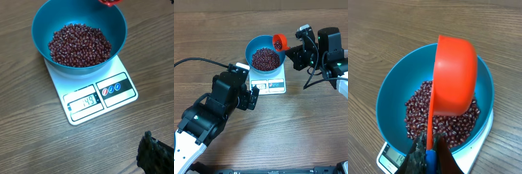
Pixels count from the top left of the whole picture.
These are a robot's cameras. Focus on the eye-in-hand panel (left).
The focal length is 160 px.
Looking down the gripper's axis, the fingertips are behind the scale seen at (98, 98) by 204 mm.
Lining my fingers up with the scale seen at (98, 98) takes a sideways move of 63 mm right.
